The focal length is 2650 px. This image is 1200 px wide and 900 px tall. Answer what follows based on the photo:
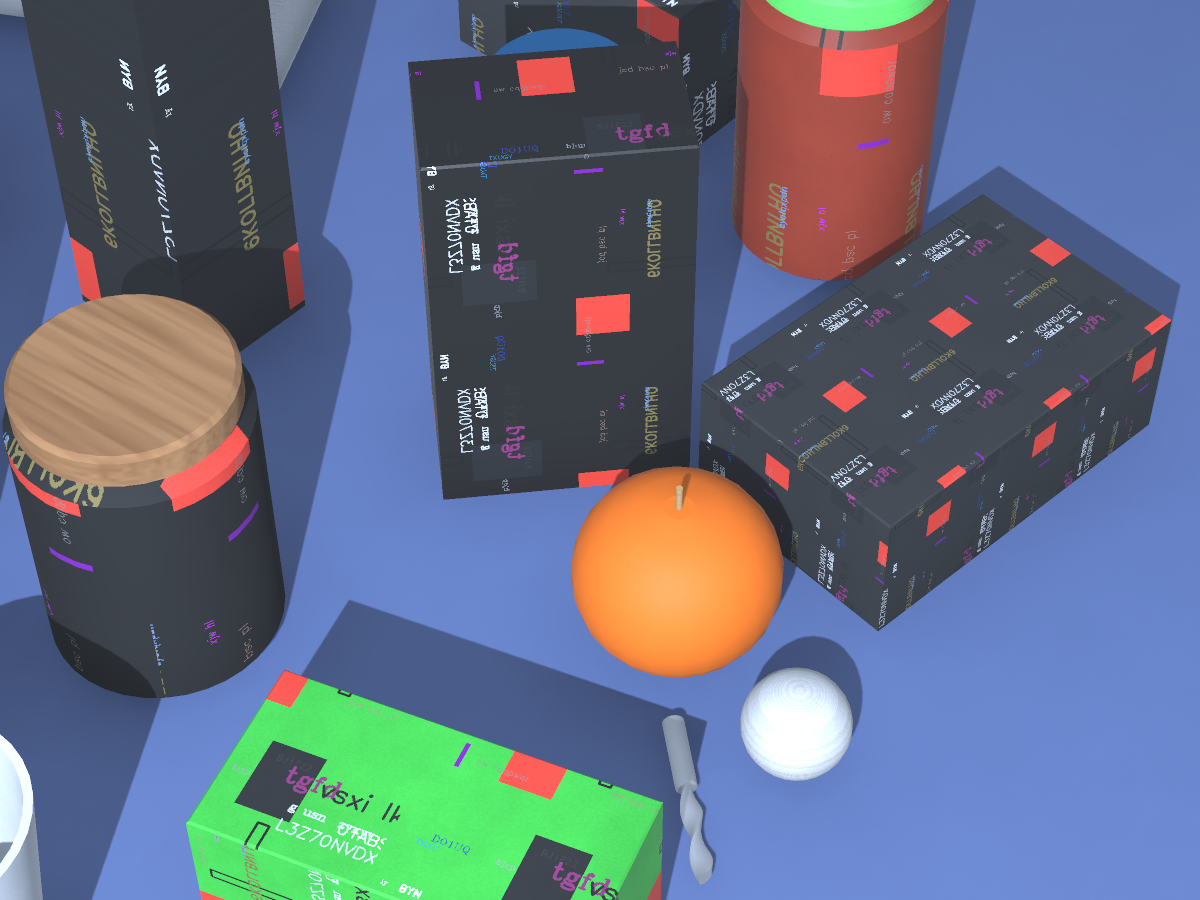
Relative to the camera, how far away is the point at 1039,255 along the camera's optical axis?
1042mm

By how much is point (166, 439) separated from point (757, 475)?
0.24 meters

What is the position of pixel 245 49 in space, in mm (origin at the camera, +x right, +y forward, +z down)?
(-133, 996, -150)

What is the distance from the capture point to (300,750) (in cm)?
86.5

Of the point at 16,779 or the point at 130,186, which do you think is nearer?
the point at 16,779

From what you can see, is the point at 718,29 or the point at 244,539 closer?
the point at 244,539

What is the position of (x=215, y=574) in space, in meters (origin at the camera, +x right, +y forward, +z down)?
(-0.135, 0.929, 0.044)

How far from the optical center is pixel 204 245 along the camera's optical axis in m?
1.04

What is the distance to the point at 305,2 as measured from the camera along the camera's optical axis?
47.85 inches

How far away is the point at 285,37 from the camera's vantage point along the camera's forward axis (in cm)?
119.7

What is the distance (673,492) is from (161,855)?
0.22 m

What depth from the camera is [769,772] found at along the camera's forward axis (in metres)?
0.94

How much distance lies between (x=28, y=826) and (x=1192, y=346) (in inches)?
21.00

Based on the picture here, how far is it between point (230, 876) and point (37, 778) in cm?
12.2

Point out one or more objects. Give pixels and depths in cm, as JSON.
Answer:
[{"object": "jar", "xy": [145, 494], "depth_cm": 88.9}]

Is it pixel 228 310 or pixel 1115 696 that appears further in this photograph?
pixel 228 310

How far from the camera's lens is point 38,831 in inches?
36.77

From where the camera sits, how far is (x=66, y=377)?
901 mm
